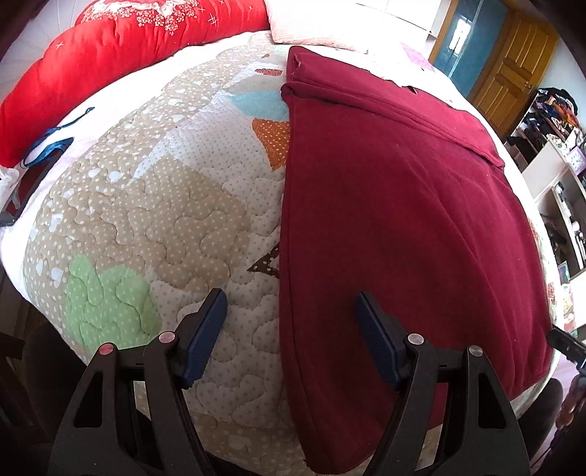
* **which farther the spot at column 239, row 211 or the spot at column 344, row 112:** the spot at column 344, row 112
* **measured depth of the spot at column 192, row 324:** 82 mm
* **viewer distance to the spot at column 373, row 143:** 189 mm
